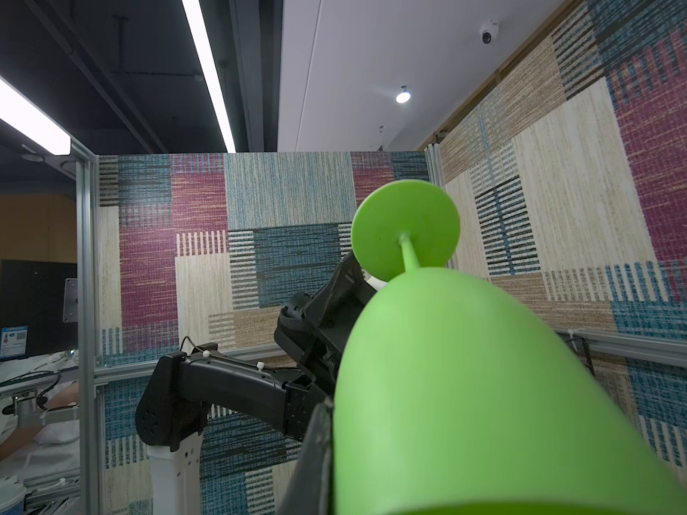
Question: What's the camera depth reading for point <43, 19>, in cm?
Answer: Its depth is about 161.4 cm.

Question: If I'm looking through this camera, how far away is point <158, 194>, in cm?
Answer: Approximately 77.3 cm.

Question: Depth check: is point <326, 205> in front of point <587, 67> from the camera's point of view?
Answer: no

Question: Work out which of point <109, 183> and point <44, 482> is closer to the camera.
Answer: Point <109, 183>, it seems.

Question: Less than 30 cm between the lens and point <101, 452>?
Answer: no

Question: Give an estimate of the distance between point <158, 194> and point <326, 205>. Report lengths in cm.
Answer: About 47.2 cm.

